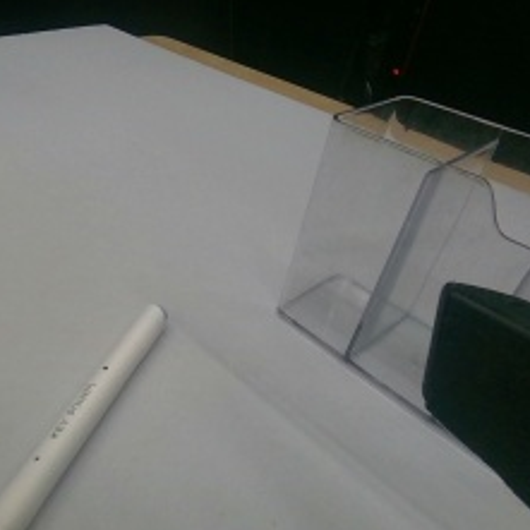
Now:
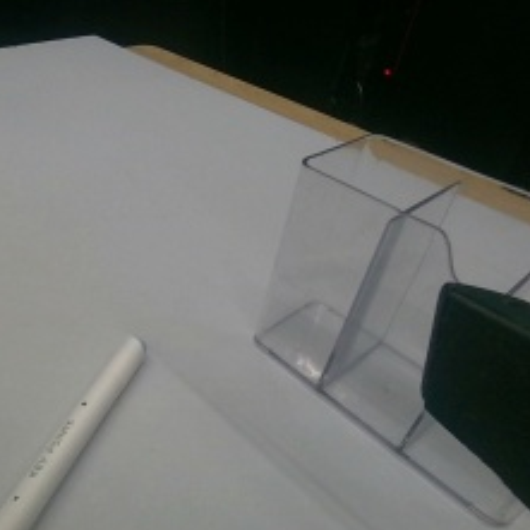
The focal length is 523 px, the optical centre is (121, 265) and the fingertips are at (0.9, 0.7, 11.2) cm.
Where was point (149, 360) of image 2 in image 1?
[171, 328]
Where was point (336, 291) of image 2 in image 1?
[361, 265]
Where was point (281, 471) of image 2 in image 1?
[310, 438]
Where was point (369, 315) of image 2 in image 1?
[396, 289]
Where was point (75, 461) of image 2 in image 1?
[99, 422]
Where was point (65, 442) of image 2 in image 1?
[88, 404]
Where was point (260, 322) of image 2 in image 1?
[283, 294]
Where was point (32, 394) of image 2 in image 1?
[51, 360]
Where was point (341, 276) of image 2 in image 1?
[366, 251]
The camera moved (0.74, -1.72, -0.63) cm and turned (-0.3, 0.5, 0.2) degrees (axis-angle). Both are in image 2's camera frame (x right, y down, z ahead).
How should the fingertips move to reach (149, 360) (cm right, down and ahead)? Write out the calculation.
Match in image 1: (171, 328)
Lens distortion: small
Without the rotation = (171, 328) rotated by (0.3, -0.5, -0.2) degrees = (167, 325)
Parallax in y = 325 − 360 = -35 px
Pixels from centre = 325 − 265 = 60 px
Depth = (focal length × move down − pixels from centre × move ahead) ÷ parallax = (523 × (-1.72) − 60 × (-0.63)) ÷ (-35) = (-899.56 − (-37.8)) ÷ (-35) = -861.76 ÷ (-35) = 24.6 cm
Right of the camera = (x − centre x) × depth ÷ focal length = (149 − 121) × 24.6 ÷ 523 = 1.3 cm
Down from the camera = (y − centre y) × depth ÷ focal length = (360 − 265) × 24.6 ÷ 523 = 4.5 cm
From the fingertips = (right, down, depth) − fingertips = (1.3, 4.5, 24.6) − (0.9, 0.7, 11.2) = (0.4, 3.8, 13.4) cm
Between the fingers? no
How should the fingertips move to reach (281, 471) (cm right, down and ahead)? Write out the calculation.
Match in image 1: (310, 438)
Lens distortion: small
Without the rotation = (310, 438) rotated by (0.3, -0.5, -0.2) degrees = (305, 434)
Parallax in y = 434 − 471 = -37 px
Pixels from centre = 434 − 265 = 169 px
Depth = (focal length × move down − pixels from centre × move ahead) ÷ parallax = (523 × (-1.72) − 169 × (-0.63)) ÷ (-37) = (-899.56 − (-106.47)) ÷ (-37) = -793.09 ÷ (-37) = 21.4 cm
Right of the camera = (x − centre x) × depth ÷ focal length = (281 − 121) × 21.4 ÷ 523 = 6.5 cm
Down from the camera = (y − centre y) × depth ÷ focal length = (471 − 265) × 21.4 ÷ 523 = 8.4 cm
From the fingertips = (right, down, depth) − fingertips = (6.5, 8.4, 21.4) − (0.9, 0.7, 11.2) = (5.6, 7.7, 10.2) cm
Between the fingers? no
